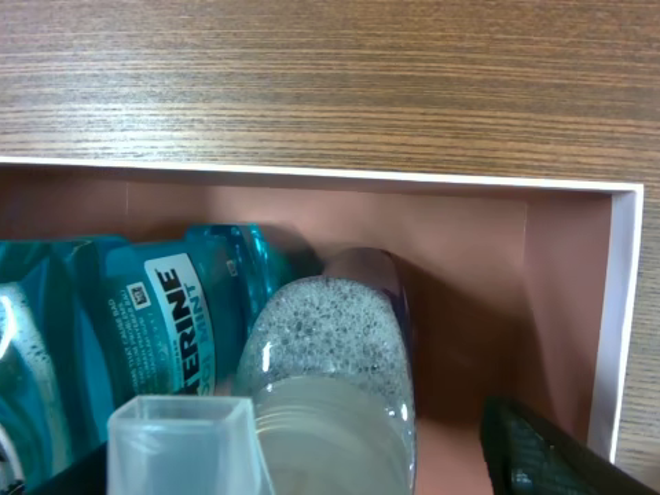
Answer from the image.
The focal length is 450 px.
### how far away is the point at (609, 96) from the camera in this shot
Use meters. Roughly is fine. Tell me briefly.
Along the camera's viewing axis, the point at (609, 96) is 0.19 m out.

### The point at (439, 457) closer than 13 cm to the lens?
no

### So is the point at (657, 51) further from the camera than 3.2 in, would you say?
yes

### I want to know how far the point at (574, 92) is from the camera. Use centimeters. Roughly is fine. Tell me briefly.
The point at (574, 92) lies at roughly 19 cm from the camera.

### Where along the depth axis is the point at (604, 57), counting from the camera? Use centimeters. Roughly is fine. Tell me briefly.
The point at (604, 57) sits 19 cm from the camera.

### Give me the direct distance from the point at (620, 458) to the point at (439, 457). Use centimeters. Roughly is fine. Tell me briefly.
The straight-line distance between the point at (620, 458) and the point at (439, 457) is 8 cm.

